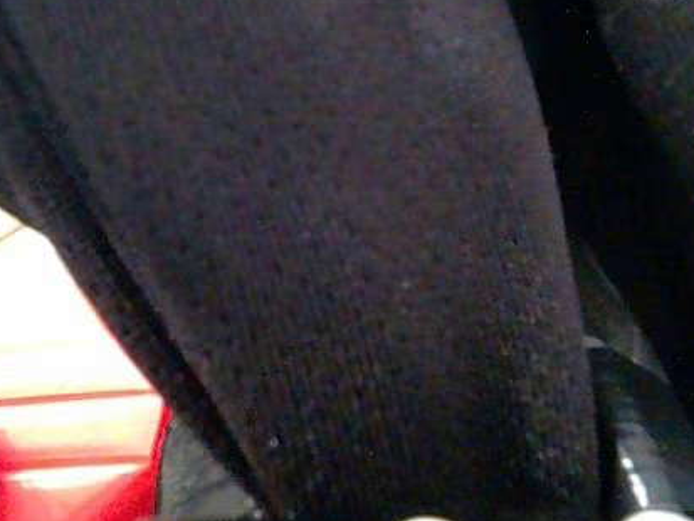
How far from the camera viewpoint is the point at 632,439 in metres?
0.06

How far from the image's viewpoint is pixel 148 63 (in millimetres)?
54

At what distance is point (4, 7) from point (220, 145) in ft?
0.07

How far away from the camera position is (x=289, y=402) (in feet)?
0.20

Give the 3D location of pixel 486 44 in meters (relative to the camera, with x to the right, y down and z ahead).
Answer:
(0.012, -0.019, 0.059)

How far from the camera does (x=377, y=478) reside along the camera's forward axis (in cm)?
6.1

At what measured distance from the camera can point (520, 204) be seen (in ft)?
0.20

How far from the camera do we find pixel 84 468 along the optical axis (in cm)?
36.7

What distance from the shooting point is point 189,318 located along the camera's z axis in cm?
5.8

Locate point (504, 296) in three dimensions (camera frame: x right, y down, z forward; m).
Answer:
(0.014, 0.003, 0.061)

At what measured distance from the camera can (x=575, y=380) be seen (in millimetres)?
63

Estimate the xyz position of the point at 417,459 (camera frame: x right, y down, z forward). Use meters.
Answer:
(0.006, 0.017, 0.061)

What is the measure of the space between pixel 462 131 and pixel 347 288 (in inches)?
0.66

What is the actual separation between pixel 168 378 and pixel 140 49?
2.9 cm

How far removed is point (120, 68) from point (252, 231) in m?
0.02

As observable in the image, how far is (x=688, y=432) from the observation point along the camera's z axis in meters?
0.07

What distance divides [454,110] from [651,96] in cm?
1.8

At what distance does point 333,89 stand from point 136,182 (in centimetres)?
1.8
